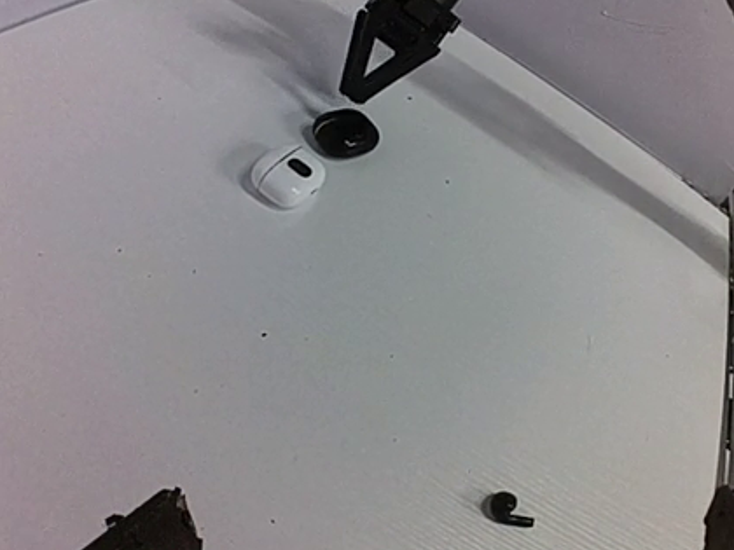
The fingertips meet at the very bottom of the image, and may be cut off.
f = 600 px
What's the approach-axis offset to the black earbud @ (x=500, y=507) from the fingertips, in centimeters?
15.8 centimeters

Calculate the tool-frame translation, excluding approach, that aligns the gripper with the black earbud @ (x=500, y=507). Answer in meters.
right 0.026 meters, down 0.197 meters

